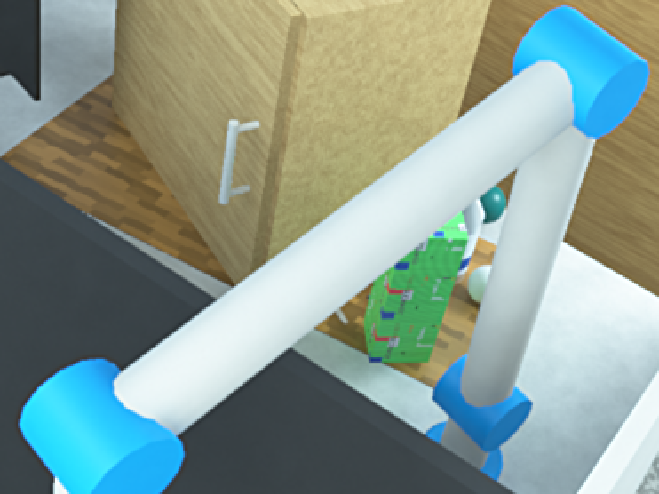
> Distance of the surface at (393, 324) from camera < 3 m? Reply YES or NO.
YES.
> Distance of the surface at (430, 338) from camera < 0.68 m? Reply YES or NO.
NO.
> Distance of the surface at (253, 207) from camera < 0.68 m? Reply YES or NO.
NO.
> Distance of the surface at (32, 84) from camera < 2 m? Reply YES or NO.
YES.
